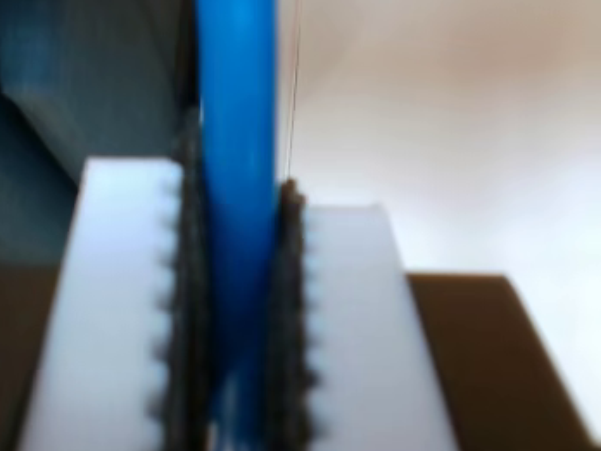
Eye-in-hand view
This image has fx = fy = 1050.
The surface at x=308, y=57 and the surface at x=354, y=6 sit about 14 centimetres from each other.
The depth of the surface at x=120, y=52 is 149 centimetres.
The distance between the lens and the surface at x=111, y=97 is 146 centimetres.
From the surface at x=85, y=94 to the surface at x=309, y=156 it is 67 centimetres.
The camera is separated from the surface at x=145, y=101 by 164 centimetres.
